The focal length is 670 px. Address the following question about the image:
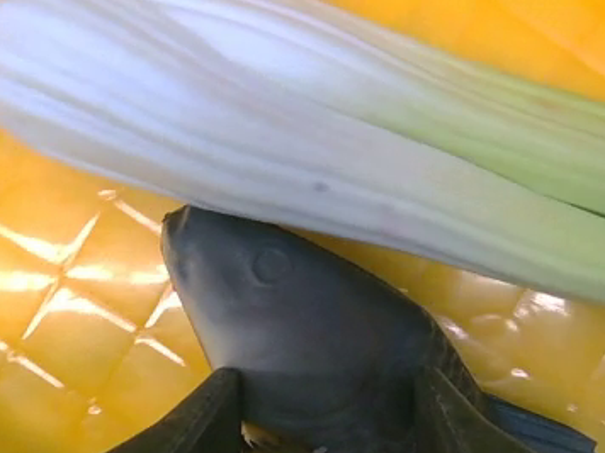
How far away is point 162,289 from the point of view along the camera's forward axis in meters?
0.184

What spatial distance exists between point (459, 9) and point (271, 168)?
2.84 inches

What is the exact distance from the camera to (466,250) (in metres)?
0.148

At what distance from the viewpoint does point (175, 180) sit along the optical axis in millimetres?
146

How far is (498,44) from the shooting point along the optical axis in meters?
0.174

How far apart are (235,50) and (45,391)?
0.356ft

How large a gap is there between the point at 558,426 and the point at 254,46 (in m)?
0.119

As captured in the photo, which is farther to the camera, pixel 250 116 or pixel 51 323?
pixel 51 323

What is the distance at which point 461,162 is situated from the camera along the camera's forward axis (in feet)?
0.478

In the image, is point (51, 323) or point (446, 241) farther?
point (51, 323)

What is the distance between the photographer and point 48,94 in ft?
0.470

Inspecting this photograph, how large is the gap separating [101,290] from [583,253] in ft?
0.410

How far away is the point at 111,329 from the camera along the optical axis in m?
0.185

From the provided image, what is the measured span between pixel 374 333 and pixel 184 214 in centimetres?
4.9

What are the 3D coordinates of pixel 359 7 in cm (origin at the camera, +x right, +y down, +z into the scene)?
(1.5, -5.6, 17.8)

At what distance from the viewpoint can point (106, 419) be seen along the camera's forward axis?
0.185 m

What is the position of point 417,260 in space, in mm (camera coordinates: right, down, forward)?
(31, 9, 177)

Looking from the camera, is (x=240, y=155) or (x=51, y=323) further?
(x=51, y=323)

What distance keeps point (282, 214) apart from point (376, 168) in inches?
0.88

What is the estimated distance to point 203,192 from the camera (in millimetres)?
147

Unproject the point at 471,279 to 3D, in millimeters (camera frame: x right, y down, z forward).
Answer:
(45, 14, 175)
